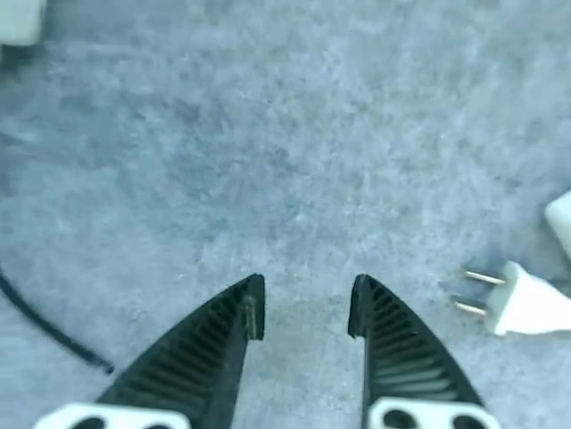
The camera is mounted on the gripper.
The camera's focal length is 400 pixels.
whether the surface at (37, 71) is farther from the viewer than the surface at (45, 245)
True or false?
False.
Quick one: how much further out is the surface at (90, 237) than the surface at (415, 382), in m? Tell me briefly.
Approximately 0.052 m.
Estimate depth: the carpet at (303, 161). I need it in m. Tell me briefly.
Roughly 0.124 m from the viewpoint.
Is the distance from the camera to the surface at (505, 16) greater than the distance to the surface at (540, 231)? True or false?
False.
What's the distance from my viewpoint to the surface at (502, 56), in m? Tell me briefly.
It's about 0.112 m away.
